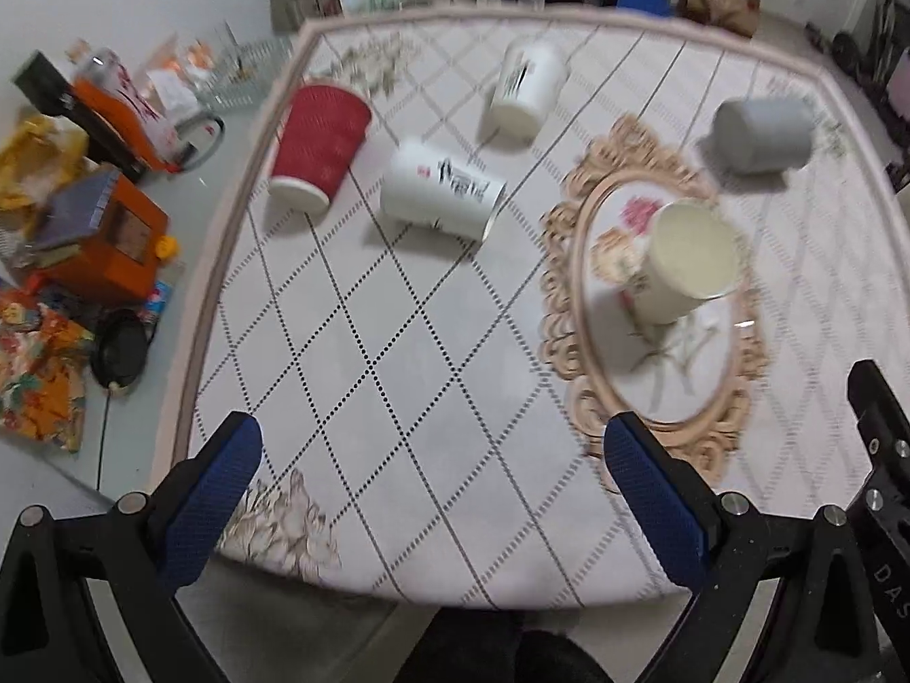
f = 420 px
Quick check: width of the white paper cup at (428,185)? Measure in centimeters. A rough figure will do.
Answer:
about 6 centimeters
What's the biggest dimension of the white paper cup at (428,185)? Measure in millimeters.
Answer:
about 92 millimeters
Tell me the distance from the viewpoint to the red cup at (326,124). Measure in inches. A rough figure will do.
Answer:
about 14 inches
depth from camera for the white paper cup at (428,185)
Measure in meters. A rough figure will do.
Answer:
about 0.31 meters
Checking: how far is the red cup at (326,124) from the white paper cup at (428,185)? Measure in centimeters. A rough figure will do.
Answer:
about 13 centimeters
